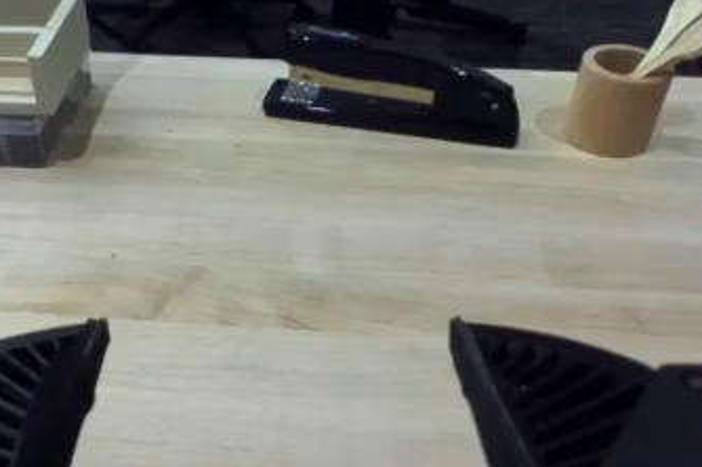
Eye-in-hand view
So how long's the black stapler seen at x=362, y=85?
about 6.2 in

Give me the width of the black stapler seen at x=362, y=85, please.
about 2.2 in

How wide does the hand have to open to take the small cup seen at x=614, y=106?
about 2.2 in

